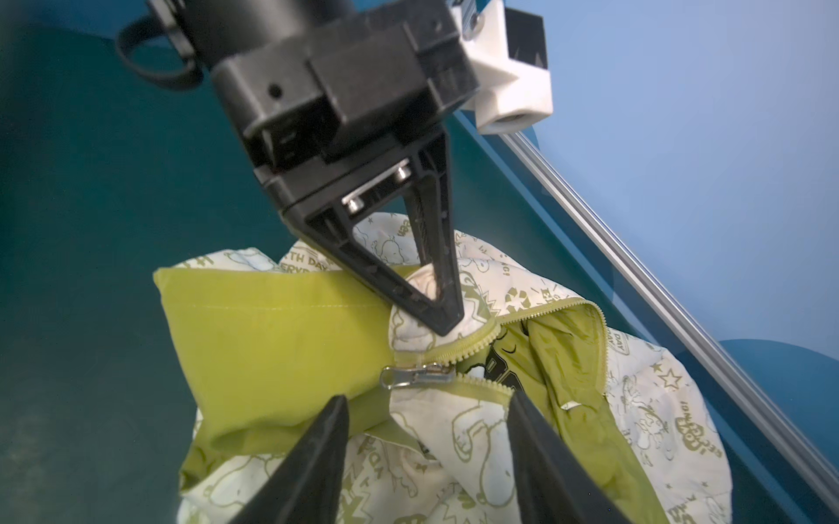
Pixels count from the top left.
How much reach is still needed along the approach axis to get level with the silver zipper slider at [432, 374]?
Approximately 34 mm.
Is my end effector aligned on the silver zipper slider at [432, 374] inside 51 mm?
Yes.
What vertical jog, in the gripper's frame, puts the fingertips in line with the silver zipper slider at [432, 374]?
Down: 23 mm.
